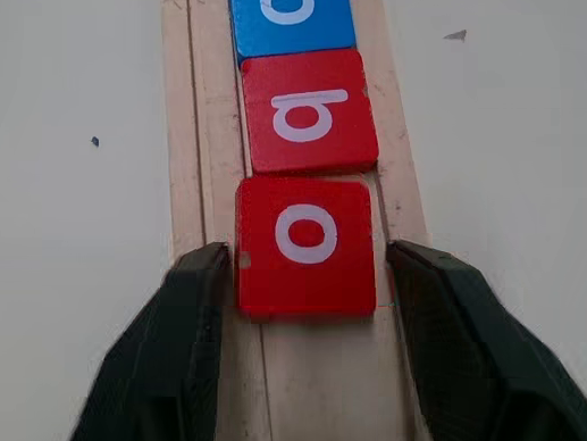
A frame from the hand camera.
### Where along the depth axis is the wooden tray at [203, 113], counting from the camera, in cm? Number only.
11.0

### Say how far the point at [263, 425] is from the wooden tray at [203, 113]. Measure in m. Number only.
0.074

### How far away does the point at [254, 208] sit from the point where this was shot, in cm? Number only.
9.6

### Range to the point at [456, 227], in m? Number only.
0.115

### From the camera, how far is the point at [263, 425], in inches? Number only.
3.8

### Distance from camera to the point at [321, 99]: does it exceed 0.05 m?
Yes

